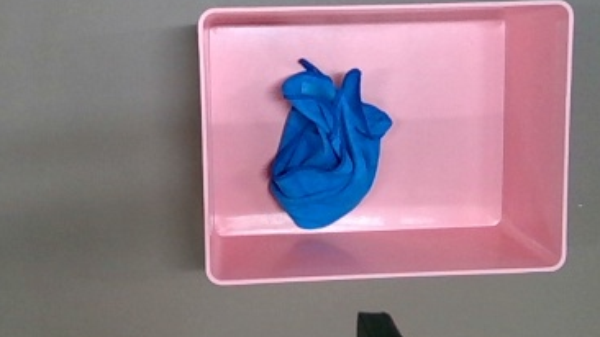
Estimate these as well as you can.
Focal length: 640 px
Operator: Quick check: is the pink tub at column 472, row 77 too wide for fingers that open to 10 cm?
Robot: yes
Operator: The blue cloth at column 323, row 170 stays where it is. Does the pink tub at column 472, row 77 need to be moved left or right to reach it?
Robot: left
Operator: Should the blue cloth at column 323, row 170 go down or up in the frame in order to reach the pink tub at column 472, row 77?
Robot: up
